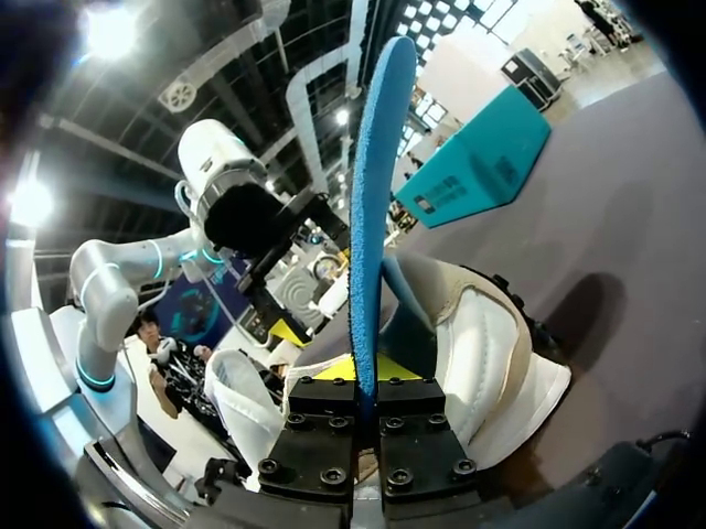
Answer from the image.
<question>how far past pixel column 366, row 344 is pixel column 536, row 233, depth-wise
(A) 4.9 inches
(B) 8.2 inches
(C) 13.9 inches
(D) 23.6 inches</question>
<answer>A</answer>
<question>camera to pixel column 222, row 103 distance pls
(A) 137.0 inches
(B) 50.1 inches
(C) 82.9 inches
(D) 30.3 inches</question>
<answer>A</answer>
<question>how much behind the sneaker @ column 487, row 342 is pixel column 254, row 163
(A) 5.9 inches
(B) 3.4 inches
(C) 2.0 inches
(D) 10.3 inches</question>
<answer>A</answer>
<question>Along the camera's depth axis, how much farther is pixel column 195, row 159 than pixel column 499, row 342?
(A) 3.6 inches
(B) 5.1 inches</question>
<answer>B</answer>
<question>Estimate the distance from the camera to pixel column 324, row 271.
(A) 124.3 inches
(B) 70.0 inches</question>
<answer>A</answer>
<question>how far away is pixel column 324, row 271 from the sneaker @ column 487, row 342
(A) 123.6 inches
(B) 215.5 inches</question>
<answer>A</answer>
